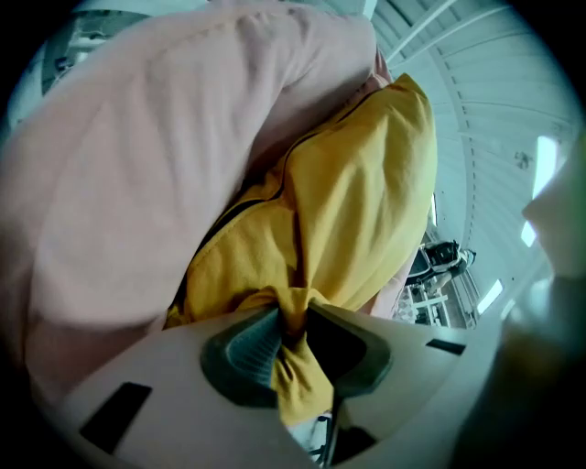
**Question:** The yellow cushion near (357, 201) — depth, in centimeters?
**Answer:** 12.0 centimeters

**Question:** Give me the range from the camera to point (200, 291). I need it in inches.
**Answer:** 4.1 inches

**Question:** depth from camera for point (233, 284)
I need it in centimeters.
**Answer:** 10.6 centimeters

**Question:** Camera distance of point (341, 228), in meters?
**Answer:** 0.130 meters

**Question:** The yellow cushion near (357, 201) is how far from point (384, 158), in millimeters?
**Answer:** 61 millimeters

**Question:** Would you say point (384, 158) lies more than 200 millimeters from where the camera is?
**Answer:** nope

